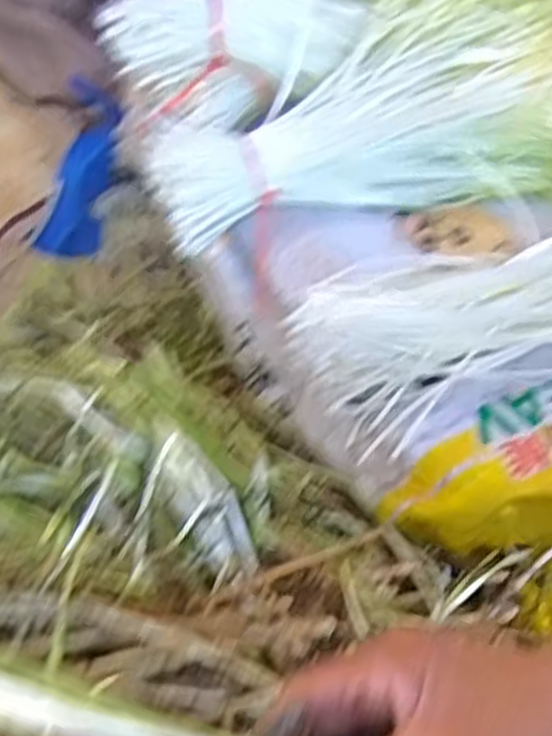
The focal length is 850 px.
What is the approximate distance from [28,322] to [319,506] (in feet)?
1.45

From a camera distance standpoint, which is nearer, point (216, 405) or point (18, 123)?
point (216, 405)

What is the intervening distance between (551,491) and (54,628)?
38.0cm

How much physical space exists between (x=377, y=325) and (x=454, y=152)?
21.8cm

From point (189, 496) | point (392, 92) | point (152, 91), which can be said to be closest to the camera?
point (189, 496)

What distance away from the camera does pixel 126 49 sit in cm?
86.2

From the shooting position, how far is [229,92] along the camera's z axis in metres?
0.89

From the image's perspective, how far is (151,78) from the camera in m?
0.89

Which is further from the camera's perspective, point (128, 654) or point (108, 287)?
point (108, 287)

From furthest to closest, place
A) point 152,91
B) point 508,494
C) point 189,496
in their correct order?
point 152,91 > point 508,494 > point 189,496

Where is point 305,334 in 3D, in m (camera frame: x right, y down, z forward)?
(0.027, -0.029, 0.724)

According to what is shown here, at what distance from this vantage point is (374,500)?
700mm

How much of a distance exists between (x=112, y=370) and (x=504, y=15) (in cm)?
54.3

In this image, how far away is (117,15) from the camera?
0.85 m

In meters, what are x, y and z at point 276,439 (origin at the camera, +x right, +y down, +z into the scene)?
(0.002, 0.067, 0.801)

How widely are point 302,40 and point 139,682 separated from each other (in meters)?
0.65

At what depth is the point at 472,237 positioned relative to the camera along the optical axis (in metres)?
0.82

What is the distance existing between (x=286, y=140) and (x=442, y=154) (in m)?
0.15

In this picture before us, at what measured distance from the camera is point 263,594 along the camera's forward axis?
20.56 inches

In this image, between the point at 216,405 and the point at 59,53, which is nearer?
the point at 216,405

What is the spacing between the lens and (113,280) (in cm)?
101.9

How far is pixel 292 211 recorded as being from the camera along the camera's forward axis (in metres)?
0.84

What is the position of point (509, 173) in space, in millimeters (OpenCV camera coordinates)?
(230, -191, 820)
